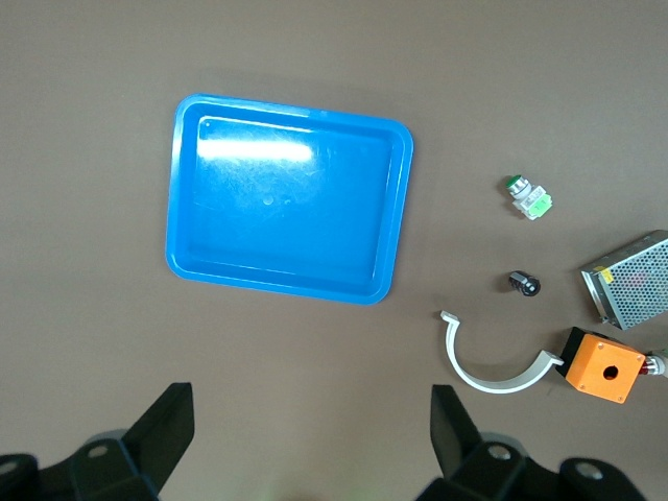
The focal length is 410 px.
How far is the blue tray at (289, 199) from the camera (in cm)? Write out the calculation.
True size ≈ 33.1 cm
Opposite edges: (171, 183), (402, 215)
Size in pixels = √((402 − 171)² + (215 − 183)²) = 233 px
Distance = focal length × true size / size in pixels = 410 × 33.1 / 233 = 58.2 cm
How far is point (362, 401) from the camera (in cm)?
64.9
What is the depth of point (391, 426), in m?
0.655
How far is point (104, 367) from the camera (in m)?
0.652
